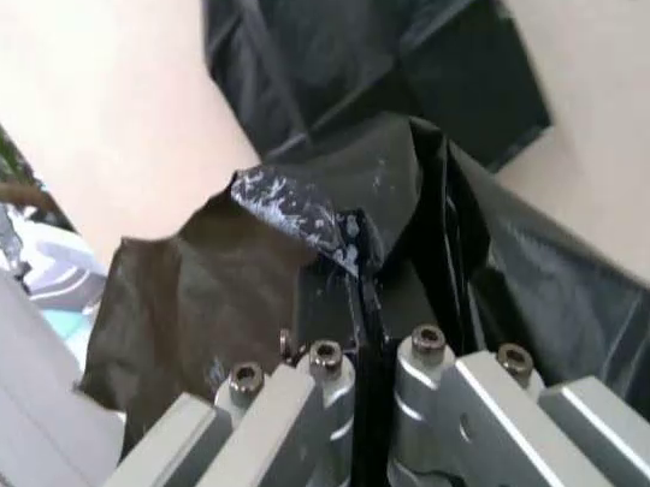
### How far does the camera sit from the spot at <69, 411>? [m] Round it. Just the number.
1.14

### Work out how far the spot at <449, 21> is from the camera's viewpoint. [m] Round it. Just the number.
0.34

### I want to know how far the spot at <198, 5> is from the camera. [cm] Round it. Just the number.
45

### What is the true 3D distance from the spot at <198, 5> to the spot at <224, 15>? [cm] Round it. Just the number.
5

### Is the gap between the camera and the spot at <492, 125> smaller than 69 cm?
yes

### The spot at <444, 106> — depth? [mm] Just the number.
357

